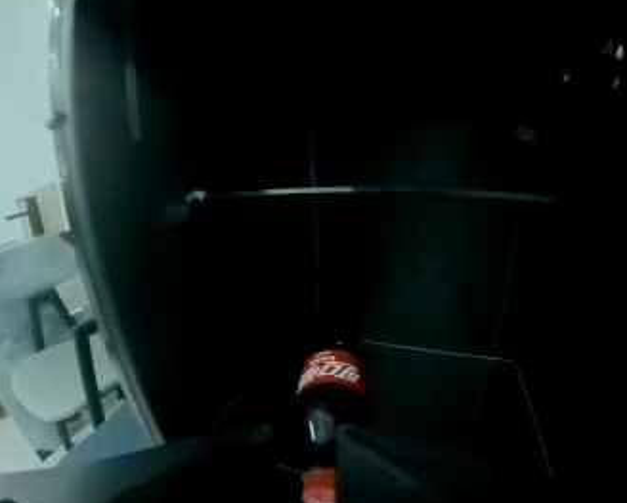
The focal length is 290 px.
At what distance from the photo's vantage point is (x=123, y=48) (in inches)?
5.70

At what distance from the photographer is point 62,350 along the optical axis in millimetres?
758

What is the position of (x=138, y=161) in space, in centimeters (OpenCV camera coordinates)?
(-11.1, -6.0, 16.6)

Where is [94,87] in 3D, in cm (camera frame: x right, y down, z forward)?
(-12.5, -9.9, 13.4)

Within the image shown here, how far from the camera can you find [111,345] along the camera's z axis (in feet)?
0.529

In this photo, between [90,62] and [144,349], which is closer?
[90,62]

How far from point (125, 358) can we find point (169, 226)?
95 mm

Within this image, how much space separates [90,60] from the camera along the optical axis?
0.129 meters

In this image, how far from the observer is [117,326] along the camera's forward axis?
0.158m

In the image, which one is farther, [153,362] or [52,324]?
[52,324]

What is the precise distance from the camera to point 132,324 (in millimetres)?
167

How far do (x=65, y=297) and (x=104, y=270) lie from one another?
104.3 centimetres

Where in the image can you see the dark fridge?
(497,81)

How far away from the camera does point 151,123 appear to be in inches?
6.73

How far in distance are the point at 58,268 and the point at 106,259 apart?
1.095 metres

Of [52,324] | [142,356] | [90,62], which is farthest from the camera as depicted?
[52,324]

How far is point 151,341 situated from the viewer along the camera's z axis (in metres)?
0.179
